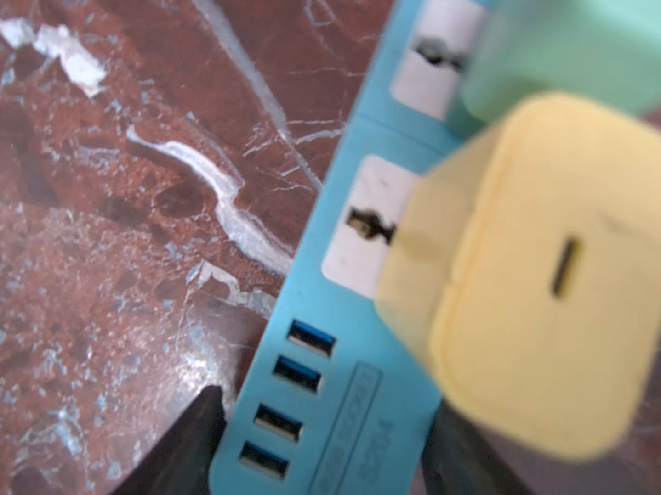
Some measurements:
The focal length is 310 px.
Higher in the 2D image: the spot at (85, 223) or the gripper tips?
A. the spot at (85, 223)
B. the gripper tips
A
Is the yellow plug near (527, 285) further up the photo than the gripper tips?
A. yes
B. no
A
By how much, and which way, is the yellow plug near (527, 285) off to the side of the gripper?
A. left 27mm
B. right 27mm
B
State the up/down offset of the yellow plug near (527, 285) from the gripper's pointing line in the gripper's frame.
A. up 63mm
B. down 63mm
A
